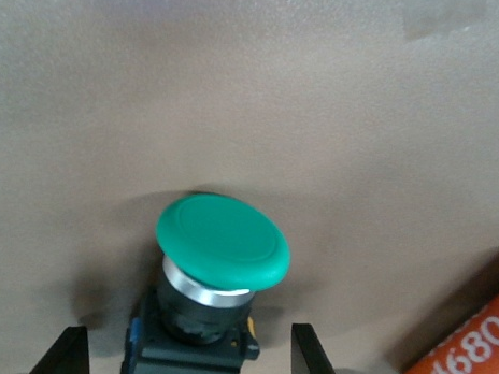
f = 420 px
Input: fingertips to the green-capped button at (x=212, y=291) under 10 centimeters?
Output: Yes
